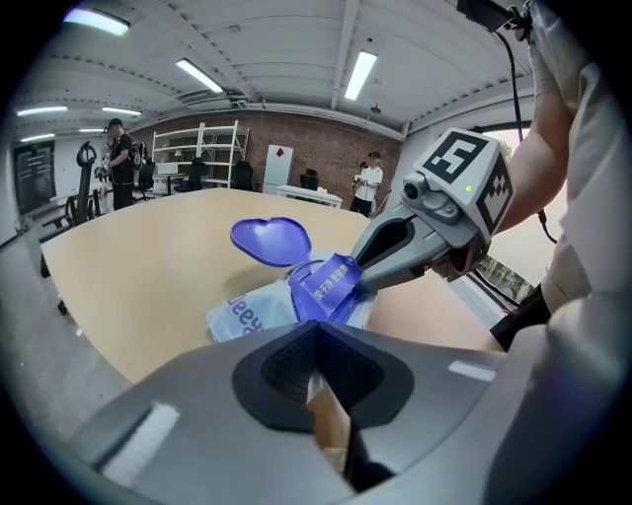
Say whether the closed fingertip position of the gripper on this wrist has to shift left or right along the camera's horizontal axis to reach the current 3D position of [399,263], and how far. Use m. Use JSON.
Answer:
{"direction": "right", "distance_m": 0.068}

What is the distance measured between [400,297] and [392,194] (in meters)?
4.115

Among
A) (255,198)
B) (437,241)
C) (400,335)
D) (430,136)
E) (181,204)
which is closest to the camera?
(437,241)

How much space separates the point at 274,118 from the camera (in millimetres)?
3004

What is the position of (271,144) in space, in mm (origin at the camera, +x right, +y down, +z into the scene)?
(-1150, -2750, 3309)

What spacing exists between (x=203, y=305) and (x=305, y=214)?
1.885 ft

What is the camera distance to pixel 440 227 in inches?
4.17

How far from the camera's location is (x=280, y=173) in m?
3.062

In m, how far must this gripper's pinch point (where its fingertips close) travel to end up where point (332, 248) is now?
0.287

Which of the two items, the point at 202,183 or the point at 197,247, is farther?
the point at 202,183

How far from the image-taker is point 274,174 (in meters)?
3.074

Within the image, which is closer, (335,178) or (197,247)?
(197,247)

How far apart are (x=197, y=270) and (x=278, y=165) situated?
3.441 metres

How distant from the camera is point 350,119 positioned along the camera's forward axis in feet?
8.965

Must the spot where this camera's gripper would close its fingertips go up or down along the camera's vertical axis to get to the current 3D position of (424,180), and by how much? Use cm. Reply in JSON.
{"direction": "up", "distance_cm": 11.9}

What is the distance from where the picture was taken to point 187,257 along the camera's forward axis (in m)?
0.217

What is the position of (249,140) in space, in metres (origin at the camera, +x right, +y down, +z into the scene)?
(-1.757, -2.924, 3.244)

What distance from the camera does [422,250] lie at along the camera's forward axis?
114 millimetres

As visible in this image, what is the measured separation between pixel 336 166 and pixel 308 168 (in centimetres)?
71.8

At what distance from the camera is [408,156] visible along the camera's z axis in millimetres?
2913

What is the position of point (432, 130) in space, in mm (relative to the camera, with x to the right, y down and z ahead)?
(2376, -2439, 2060)

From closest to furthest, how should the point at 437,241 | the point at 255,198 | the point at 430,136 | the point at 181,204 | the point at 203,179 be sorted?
the point at 437,241 < the point at 181,204 < the point at 255,198 < the point at 430,136 < the point at 203,179

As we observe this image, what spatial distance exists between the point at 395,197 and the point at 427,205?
13.232 ft

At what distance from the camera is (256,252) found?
0.551 feet

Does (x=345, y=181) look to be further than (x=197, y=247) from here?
Yes

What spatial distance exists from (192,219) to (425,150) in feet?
12.444

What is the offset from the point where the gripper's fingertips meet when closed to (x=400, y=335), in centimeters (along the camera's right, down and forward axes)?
(10.5, 6.1, 5.6)
